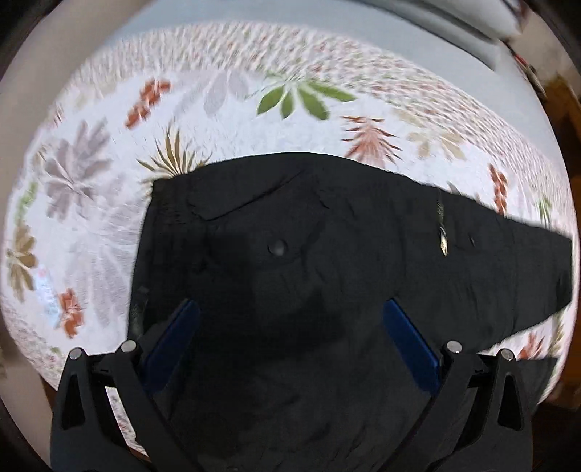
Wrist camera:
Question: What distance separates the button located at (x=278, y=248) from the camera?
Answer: 0.187m

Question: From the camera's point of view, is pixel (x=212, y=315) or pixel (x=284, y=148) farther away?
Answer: Pixel (x=284, y=148)

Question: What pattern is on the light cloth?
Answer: It has a print of leaves and flowers in green, orange, brown and grey.

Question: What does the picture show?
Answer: A two-fingered gripper with blue pads is over a dark piece of clothing spread out on a cloth with a leaf and flower print.

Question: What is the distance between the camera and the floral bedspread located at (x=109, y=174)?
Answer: 0.196m

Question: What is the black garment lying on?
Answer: It is lying on a white cloth with a floral print.

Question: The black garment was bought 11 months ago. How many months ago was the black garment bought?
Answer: It was bought 11 months ago.

